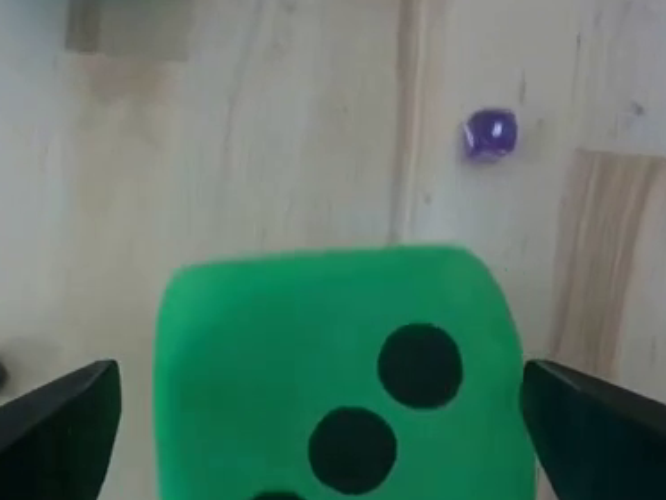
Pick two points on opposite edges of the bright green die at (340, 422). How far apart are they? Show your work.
Physical span ~ 7.1 cm
Opposite edges: (156, 422), (520, 422)
Span in pixels = 520 - 156 = 364 px
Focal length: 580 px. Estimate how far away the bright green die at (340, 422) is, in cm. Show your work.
Distance from the camera = focal length * physical span / span in pixels = 580 * 7.1 / 364 = 11.3 cm
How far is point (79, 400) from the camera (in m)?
0.09
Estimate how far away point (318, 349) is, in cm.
11.2
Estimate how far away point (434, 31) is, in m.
0.20
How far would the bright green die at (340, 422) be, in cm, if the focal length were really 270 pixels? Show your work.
Distance from the camera = focal length * physical span / span in pixels = 270 * 7.1 / 364 = 5.3 cm
